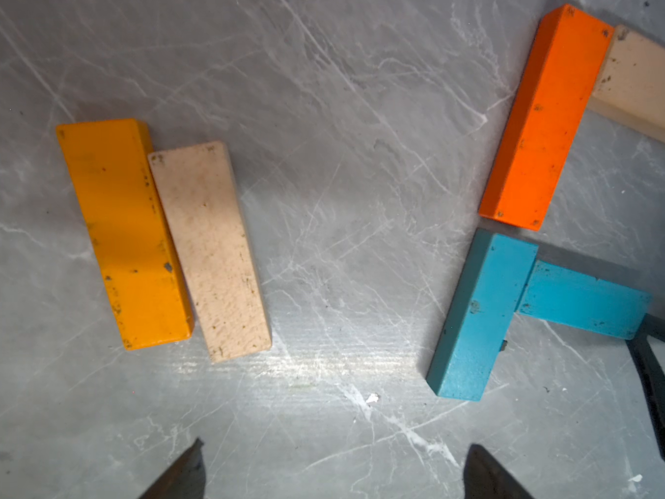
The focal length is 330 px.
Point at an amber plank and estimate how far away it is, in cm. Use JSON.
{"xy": [123, 232], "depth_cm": 13.3}
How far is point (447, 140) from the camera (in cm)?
16.2
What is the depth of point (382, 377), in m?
0.193
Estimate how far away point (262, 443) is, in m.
0.189
